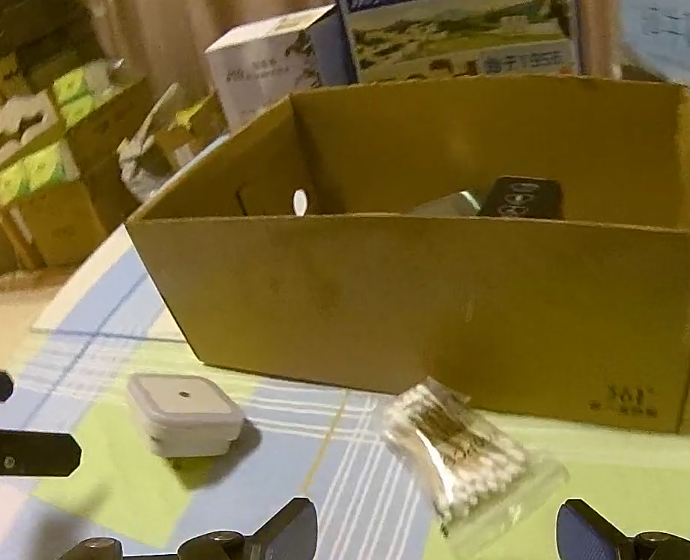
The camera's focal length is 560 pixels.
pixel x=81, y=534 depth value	12 in
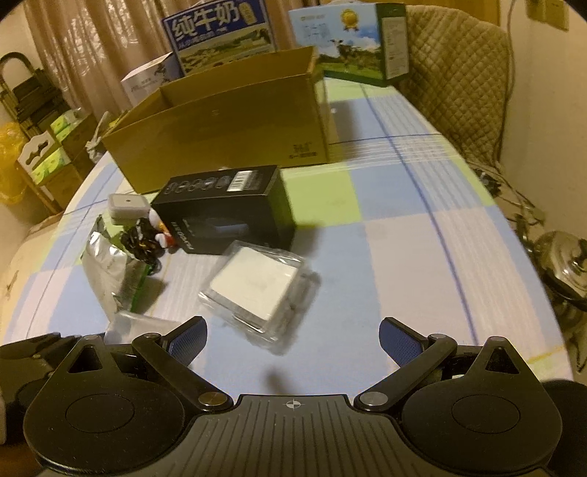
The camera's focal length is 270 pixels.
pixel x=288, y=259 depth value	9 in
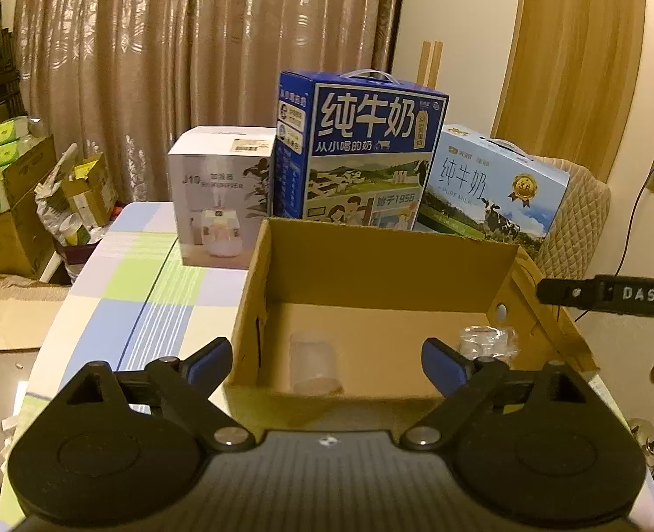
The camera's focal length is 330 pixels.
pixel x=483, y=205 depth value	21 in
